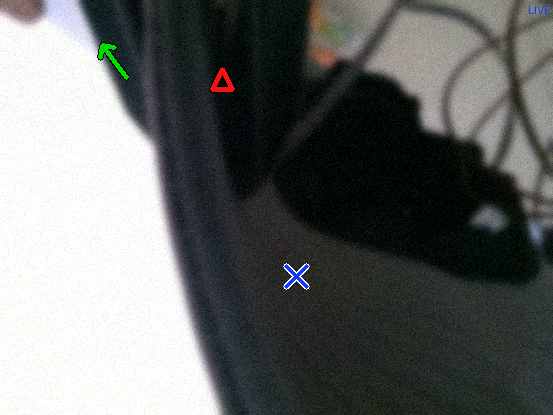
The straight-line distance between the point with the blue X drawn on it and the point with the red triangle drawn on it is 0.054 m.
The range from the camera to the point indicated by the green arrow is 0.062 m.
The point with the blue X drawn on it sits 0.093 m from the camera.
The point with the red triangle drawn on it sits 0.065 m from the camera.
